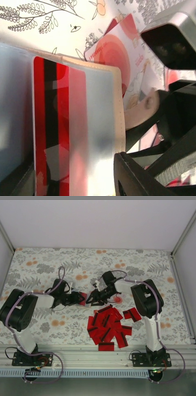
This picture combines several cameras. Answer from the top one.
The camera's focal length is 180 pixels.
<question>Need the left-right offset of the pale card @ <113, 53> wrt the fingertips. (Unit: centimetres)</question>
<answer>Right by 2.8 centimetres</answer>
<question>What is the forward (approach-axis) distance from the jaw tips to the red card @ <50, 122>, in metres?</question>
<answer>0.011 metres</answer>
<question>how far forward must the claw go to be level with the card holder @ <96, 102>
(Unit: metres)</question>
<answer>0.047 metres</answer>
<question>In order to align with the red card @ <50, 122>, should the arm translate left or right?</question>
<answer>Left</answer>
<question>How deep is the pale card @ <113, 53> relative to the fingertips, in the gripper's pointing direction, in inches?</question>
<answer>3.2 inches</answer>
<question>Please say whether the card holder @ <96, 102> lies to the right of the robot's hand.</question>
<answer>Yes</answer>
